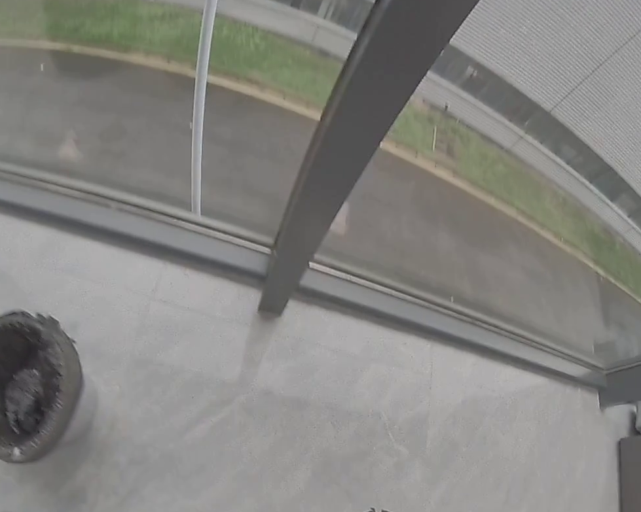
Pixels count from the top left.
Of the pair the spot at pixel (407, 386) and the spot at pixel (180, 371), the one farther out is the spot at pixel (407, 386).
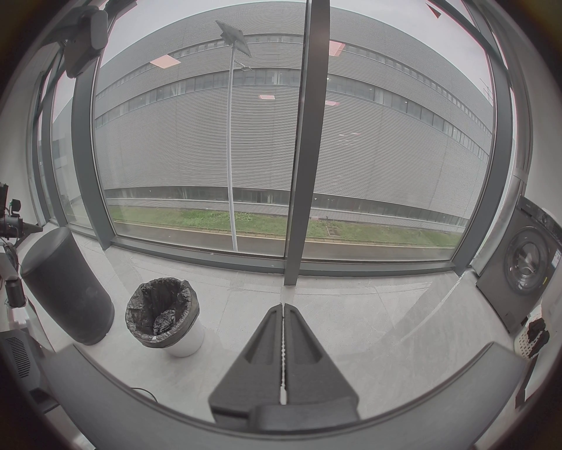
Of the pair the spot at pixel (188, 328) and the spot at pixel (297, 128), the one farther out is the spot at pixel (297, 128).
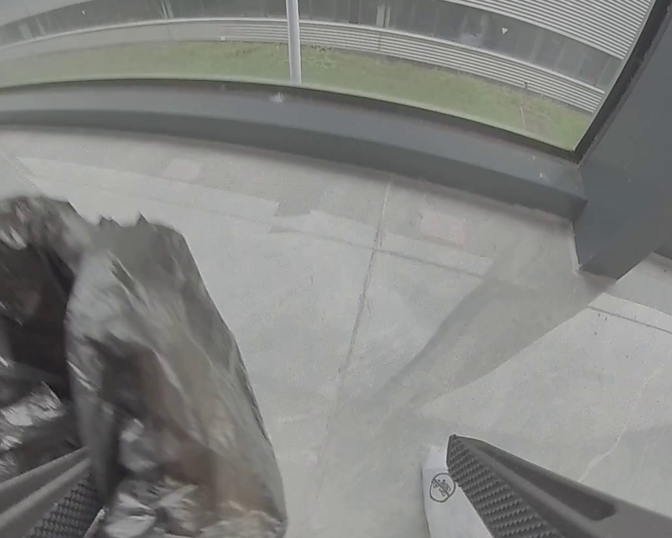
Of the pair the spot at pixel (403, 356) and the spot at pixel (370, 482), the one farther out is the spot at pixel (403, 356).
